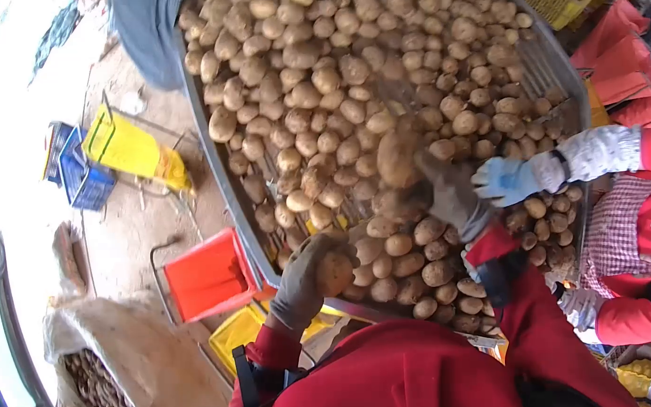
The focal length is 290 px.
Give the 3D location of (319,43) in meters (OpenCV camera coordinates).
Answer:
(-0.029, -0.366, 0.602)

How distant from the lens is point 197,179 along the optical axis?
62.60 inches

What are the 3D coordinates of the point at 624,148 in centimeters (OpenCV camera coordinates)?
(56.7, -9.9, 32.3)

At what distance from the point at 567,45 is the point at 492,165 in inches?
90.09

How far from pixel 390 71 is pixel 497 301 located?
0.55m

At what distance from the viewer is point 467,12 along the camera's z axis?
0.57 metres

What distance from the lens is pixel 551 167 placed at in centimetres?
42.3

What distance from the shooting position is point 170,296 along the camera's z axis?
2.483ft

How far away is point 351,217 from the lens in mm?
642

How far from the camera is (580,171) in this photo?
0.40 m

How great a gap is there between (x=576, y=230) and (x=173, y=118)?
205.9 cm

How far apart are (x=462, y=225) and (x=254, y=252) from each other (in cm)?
41.9

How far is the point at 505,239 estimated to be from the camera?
0.36m

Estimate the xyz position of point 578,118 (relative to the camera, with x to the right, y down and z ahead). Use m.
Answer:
(0.706, -0.239, 0.562)

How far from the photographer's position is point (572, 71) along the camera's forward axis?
0.53 m

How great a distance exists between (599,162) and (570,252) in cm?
29.0

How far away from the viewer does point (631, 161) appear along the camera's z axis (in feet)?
1.05

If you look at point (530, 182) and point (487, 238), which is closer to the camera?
point (487, 238)

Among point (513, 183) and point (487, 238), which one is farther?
point (513, 183)

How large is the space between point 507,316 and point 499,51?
0.59 m
